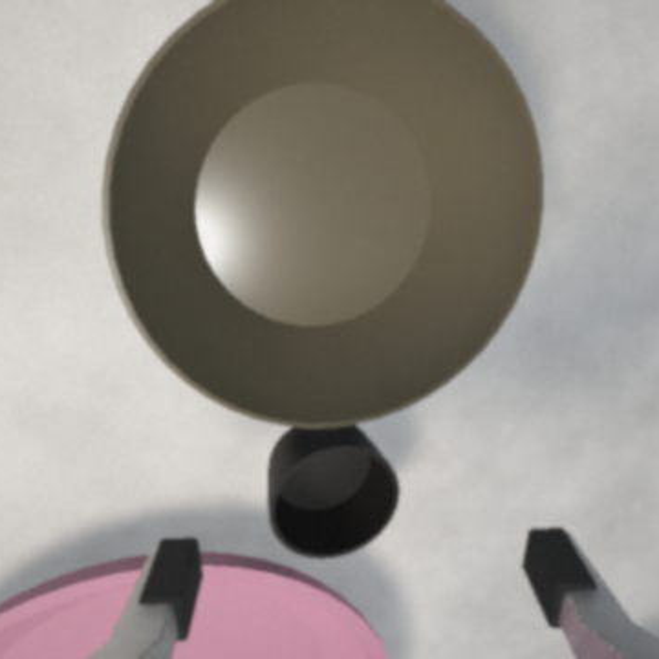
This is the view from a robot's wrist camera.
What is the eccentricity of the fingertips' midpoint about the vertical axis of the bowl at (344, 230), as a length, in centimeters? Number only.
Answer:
7.1
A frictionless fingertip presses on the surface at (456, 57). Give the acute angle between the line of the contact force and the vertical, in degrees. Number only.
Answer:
59
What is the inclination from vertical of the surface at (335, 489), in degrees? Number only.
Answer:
90
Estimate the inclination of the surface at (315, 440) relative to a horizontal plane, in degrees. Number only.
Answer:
85
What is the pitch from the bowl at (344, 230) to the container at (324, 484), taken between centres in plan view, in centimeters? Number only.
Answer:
8.3
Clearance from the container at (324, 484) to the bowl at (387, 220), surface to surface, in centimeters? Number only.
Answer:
1.5
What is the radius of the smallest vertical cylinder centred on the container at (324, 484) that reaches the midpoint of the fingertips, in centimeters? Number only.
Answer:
1.2
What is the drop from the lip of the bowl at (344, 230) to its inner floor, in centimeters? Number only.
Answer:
2.7
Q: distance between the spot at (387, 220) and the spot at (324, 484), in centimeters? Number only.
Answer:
8.9
